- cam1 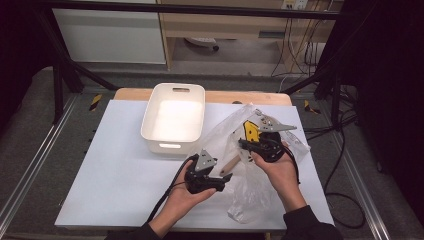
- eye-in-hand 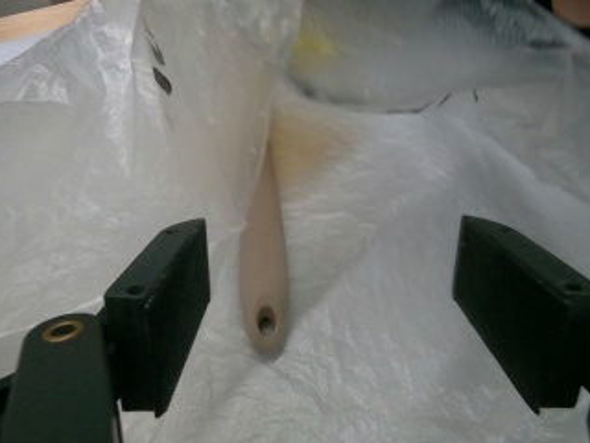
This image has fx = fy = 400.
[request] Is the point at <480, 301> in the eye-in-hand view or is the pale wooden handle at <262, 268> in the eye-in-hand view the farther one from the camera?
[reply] pale wooden handle at <262, 268> in the eye-in-hand view
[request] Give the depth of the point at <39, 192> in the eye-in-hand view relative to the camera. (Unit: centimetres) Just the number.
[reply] 22
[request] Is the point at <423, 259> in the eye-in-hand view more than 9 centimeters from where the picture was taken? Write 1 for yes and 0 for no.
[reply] 1
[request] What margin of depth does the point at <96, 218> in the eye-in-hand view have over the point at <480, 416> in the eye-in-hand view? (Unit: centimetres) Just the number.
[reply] 5
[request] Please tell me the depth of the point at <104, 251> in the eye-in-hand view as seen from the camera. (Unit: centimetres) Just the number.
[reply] 20
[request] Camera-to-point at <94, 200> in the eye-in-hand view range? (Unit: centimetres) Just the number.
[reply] 22
